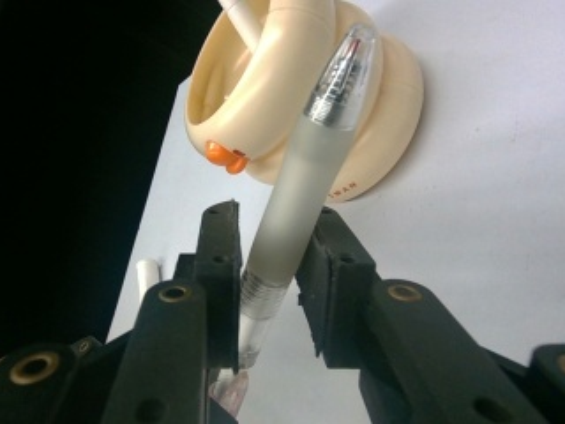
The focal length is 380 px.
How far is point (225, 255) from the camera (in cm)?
8.1
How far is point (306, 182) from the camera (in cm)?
8.0
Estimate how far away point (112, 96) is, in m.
1.260
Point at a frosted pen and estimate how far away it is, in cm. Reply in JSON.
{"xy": [322, 136], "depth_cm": 7.3}
